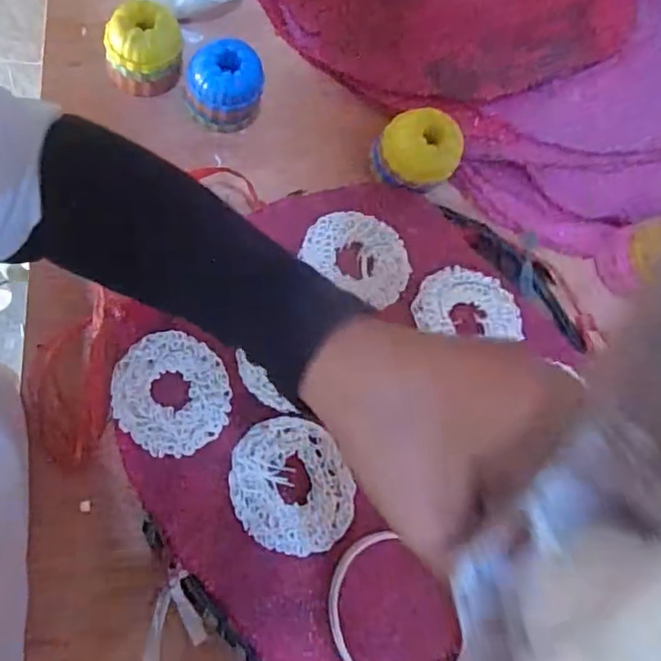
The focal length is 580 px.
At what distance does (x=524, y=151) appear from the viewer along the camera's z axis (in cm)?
50.8

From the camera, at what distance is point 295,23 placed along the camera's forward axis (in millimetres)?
487

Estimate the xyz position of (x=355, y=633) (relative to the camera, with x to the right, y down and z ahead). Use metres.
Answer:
(0.007, 0.178, 0.395)

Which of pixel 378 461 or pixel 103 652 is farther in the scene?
pixel 103 652

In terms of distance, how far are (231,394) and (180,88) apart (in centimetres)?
25.2

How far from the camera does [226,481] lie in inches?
15.16

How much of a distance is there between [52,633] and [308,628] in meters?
0.154

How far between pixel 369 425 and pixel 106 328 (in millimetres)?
248

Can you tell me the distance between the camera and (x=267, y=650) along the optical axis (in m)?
0.374

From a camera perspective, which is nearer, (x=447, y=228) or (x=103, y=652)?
(x=103, y=652)

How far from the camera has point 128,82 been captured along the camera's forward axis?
0.420 m

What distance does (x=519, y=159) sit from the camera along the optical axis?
50.8cm

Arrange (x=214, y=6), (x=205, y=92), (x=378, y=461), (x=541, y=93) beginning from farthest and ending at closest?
(x=541, y=93), (x=214, y=6), (x=205, y=92), (x=378, y=461)

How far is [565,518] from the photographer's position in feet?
0.554

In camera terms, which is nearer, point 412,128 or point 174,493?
point 174,493

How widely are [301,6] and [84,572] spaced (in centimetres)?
48.0

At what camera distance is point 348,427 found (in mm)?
212

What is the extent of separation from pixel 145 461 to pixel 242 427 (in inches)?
2.66

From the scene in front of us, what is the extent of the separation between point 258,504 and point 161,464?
66 millimetres

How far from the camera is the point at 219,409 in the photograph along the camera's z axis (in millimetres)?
394

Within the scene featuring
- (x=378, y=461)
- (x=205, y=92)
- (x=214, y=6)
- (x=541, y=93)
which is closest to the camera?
(x=378, y=461)

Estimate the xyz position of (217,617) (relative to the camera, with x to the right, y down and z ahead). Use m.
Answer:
(-0.072, 0.166, 0.367)

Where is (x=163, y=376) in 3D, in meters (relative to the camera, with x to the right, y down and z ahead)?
(-0.113, 0.029, 0.377)
